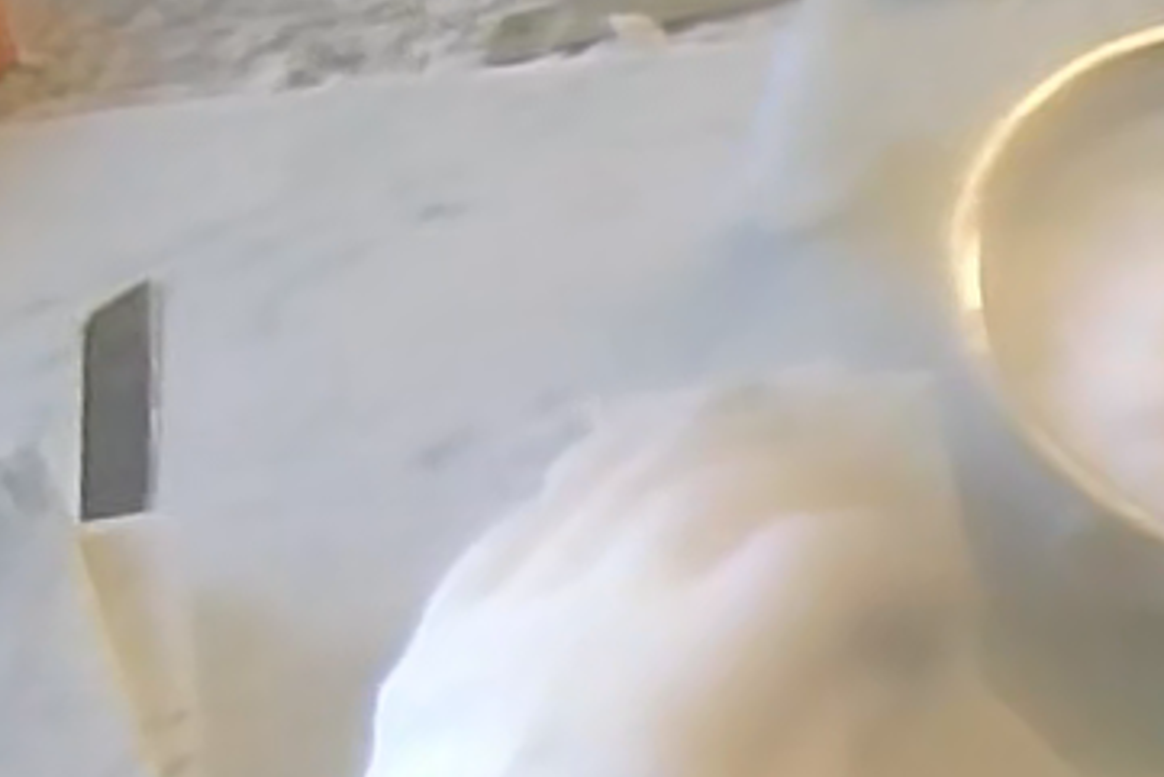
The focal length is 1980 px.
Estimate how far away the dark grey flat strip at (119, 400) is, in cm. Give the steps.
Edges: (119, 293), (118, 518)
Physical span ~ 5.5 cm
Span in the image = sqrt((119 - 118)**2 + (518 - 293)**2) = 225 px
Distance from the camera = focal length * physical span / span in the image = 1980 * 5.5 / 225 = 48.4 cm
